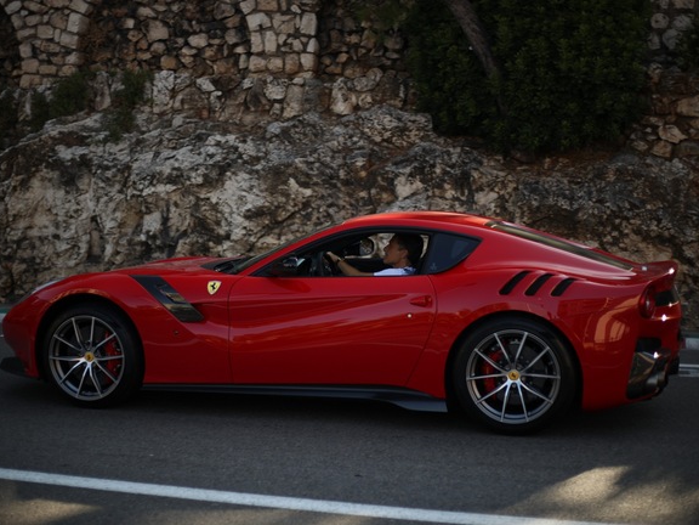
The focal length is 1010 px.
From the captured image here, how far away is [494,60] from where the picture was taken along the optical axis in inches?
495

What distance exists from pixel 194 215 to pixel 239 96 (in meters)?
2.32

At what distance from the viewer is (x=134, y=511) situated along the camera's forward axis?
474cm

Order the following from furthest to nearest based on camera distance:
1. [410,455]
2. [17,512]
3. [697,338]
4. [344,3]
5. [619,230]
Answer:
[344,3] > [619,230] > [697,338] > [410,455] > [17,512]

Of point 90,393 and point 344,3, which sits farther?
point 344,3

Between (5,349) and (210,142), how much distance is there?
5.17 metres

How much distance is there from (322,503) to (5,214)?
10501 mm

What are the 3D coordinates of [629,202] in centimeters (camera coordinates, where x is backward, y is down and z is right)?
(-1179, -70, 326)

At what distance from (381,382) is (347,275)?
757mm

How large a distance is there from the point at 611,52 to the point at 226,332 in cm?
742

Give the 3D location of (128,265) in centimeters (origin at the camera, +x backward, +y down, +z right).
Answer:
(-1297, 4, -285)

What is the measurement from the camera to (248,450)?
19.1 ft

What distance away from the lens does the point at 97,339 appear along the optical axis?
673 cm

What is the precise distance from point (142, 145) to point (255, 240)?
8.56ft

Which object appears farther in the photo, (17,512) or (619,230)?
(619,230)

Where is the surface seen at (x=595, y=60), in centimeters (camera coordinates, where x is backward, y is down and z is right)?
(-1196, -239, 290)

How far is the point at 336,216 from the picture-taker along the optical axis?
12.6 meters

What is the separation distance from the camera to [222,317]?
255 inches

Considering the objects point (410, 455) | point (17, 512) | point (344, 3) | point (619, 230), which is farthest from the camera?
point (344, 3)

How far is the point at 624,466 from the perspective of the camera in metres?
5.50

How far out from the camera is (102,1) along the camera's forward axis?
51.3 feet

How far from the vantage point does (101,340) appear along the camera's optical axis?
6.72m

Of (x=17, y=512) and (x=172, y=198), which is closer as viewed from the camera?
(x=17, y=512)
